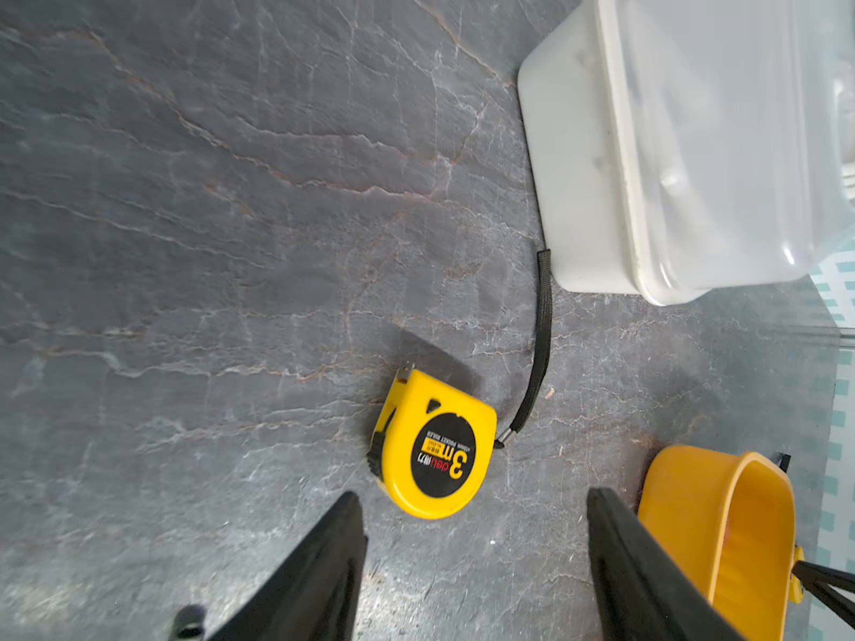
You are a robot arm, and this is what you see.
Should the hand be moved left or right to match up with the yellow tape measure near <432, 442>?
left

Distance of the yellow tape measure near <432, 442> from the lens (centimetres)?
16 centimeters

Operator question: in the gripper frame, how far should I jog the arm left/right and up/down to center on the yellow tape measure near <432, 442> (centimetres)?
left 2 centimeters / down 3 centimeters

